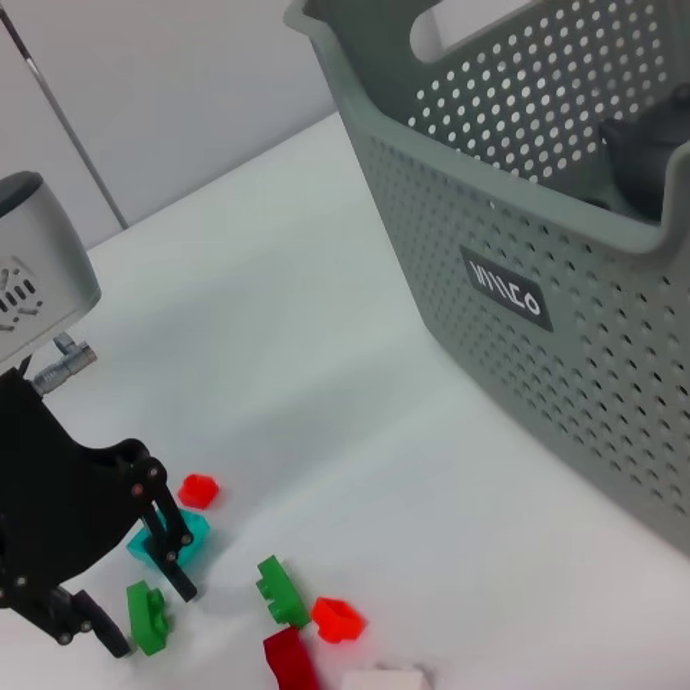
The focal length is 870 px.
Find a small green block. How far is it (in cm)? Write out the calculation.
Pixel: (148, 615)
Edge pixels: (144, 582), (153, 655)
Size in pixels = √((153 - 144)² + (655 - 582)²) = 74 px
Actual size ≈ 3.3 cm
Distance = focal length × actual size / size in pixels = 870 × 3.3 / 74 = 38.8 cm
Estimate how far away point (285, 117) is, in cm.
82.6
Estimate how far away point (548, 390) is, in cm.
34.2
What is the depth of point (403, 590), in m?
0.365
